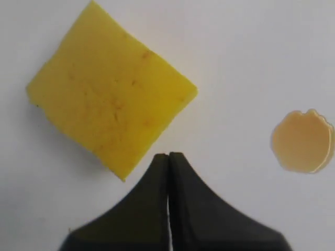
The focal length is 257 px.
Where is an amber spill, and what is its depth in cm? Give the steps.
Pixel: (302, 141)
Opposite edges: (303, 112), (303, 172)
Size in the image = 172 - 112 = 60 px
Actual size ≈ 5.5 cm
Distance = focal length * actual size / size in the image = 257 * 5.5 / 60 = 23.6 cm
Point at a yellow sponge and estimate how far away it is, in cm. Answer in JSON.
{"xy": [110, 96], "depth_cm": 20.9}
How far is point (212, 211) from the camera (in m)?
0.068
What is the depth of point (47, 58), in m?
0.286
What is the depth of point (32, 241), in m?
0.290
